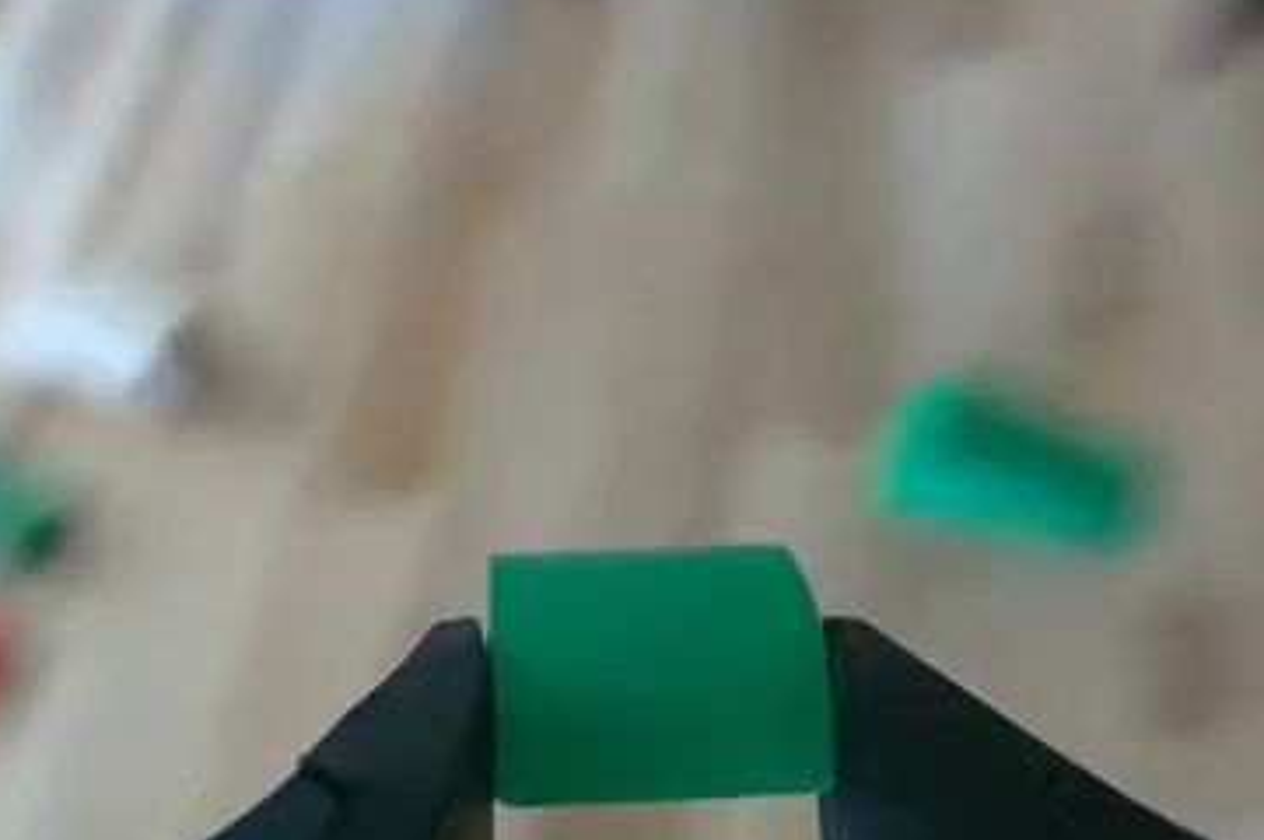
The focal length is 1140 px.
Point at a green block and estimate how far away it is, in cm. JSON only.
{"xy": [656, 645], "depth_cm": 9.9}
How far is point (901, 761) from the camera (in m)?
0.080
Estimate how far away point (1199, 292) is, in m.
0.315
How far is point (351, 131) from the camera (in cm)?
40.4
